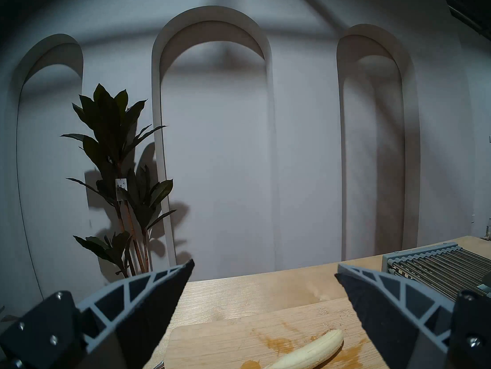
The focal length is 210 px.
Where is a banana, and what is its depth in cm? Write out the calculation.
Pixel: (307, 357)
Endpoints: (301, 347), (312, 368)
Size in the image = √((312 - 301)² + (368 - 347)²) = 24 px
True size ≈ 3.0 cm
Distance from the camera = focal length · true size / size in the image = 210 · 3.0 / 24 = 26.2 cm
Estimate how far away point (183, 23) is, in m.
1.342
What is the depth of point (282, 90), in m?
1.440
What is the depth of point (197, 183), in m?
1.601
